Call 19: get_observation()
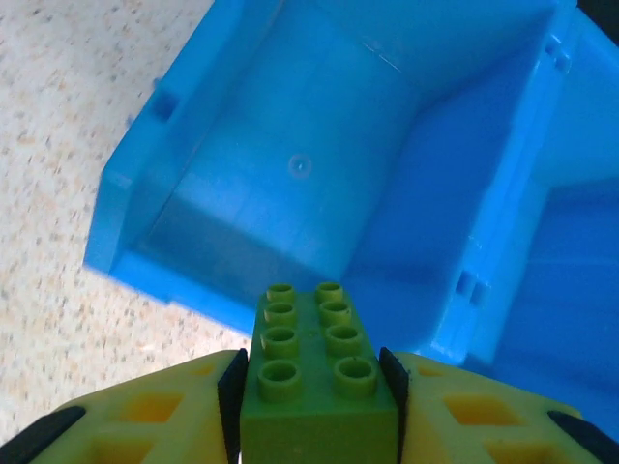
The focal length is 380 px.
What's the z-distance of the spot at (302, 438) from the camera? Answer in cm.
About 7.1 cm from the camera.
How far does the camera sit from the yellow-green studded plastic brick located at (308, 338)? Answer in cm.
It's 9.7 cm away.
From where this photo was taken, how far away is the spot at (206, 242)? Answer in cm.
Approximately 23.5 cm.
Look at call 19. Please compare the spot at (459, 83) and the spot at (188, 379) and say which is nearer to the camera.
The spot at (188, 379) is nearer.
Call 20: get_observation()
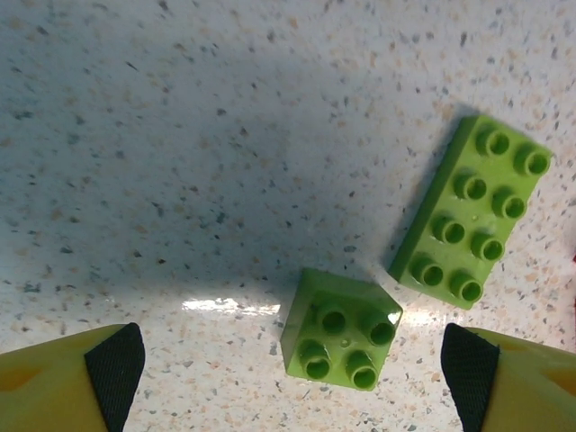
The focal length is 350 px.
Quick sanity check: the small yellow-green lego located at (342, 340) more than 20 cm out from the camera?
No
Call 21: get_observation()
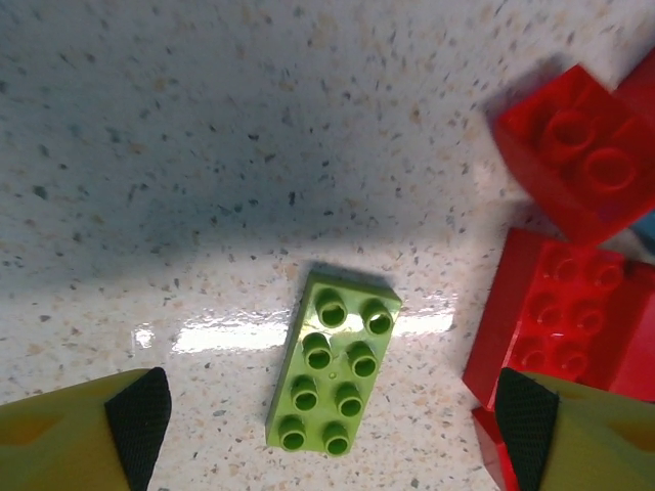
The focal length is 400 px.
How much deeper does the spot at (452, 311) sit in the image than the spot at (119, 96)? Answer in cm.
3.7 cm.
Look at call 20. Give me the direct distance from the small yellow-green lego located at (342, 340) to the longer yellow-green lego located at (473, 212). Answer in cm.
They're about 6.3 cm apart.
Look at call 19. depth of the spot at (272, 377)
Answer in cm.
Its depth is about 8.1 cm.
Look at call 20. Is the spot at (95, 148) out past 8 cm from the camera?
Yes
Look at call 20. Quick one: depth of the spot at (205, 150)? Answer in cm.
Somewhere near 11.6 cm.
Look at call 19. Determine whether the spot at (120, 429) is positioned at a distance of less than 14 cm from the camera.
Yes
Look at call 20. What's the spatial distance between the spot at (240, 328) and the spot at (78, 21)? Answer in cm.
I'd say 11.3 cm.
